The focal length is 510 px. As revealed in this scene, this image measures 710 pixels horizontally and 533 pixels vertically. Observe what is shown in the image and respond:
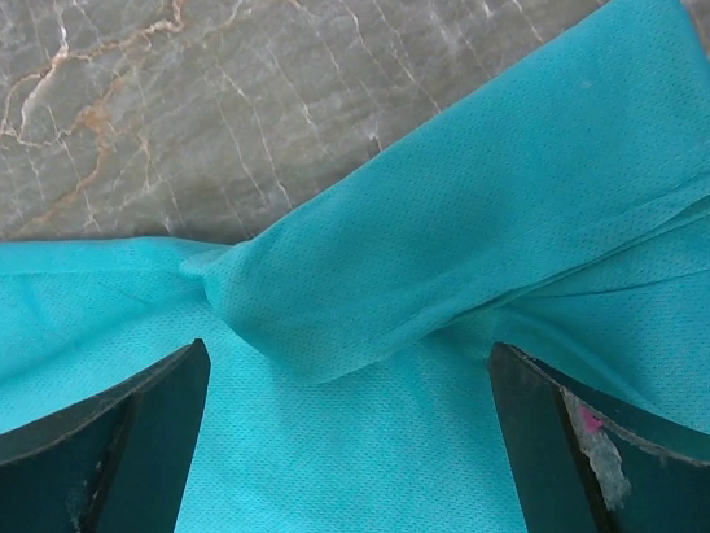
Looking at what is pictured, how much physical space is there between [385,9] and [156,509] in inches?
5.91

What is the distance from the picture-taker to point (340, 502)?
6.87 inches

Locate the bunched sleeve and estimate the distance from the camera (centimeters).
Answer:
[372,279], 16.1 centimeters

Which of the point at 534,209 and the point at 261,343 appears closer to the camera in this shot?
the point at 534,209

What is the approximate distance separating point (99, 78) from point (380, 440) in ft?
0.535

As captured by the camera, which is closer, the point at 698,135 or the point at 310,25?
the point at 698,135

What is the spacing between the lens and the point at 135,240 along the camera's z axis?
18.1 centimetres

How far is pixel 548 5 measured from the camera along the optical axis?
145 mm

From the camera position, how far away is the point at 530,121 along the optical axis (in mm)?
145

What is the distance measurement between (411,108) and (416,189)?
2.6cm

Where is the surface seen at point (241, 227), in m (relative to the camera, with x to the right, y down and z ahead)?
(-0.039, -0.013, 0.173)

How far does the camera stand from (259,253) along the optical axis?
0.540ft

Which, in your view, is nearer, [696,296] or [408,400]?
[696,296]

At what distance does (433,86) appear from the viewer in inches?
6.07

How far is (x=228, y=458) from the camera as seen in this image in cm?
18.5

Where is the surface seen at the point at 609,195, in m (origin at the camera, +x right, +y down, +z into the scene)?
(0.071, -0.020, 0.142)

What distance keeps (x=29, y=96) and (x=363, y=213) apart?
0.140 metres

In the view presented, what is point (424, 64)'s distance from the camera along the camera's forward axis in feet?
0.508
